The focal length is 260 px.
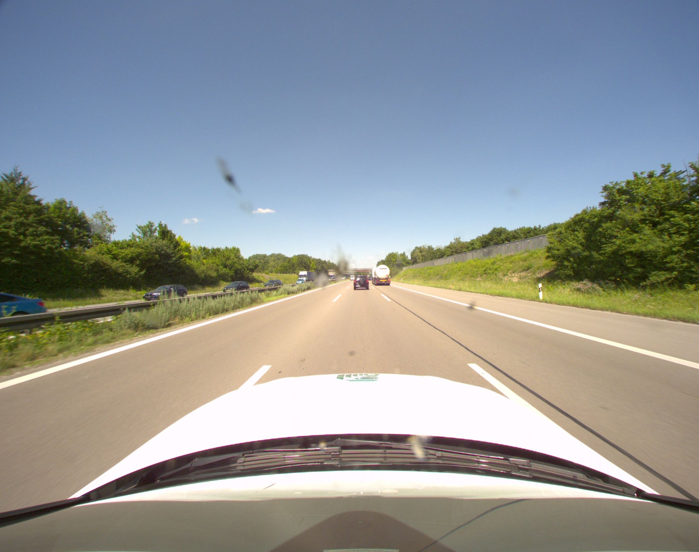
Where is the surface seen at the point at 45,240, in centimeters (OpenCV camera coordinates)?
(-2852, -307, 2414)

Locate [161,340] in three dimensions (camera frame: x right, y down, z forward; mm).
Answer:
(-4821, 1633, 6523)

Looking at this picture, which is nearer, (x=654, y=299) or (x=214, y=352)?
(x=214, y=352)

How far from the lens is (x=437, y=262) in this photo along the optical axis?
64.2 metres

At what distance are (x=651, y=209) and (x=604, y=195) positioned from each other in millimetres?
2218

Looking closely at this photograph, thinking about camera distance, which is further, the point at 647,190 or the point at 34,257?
the point at 34,257

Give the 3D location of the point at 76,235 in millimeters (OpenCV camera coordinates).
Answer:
(-37292, -5197, 35109)

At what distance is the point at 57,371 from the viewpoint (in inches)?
175

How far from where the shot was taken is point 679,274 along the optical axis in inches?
459

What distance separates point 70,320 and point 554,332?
12.4 metres

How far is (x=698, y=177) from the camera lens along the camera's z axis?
11332mm

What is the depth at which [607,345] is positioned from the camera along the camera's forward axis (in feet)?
18.1

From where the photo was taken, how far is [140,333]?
7429 mm

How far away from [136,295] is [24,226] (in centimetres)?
1216

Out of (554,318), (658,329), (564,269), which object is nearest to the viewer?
(658,329)

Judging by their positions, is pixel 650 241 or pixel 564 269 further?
pixel 564 269

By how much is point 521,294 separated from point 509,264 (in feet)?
46.2

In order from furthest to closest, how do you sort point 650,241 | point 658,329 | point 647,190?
point 647,190
point 650,241
point 658,329

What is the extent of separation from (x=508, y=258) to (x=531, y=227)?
181 ft

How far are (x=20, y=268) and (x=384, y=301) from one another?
108 feet

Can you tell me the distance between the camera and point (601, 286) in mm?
14985

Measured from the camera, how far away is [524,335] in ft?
21.2

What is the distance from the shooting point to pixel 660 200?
13.1 m
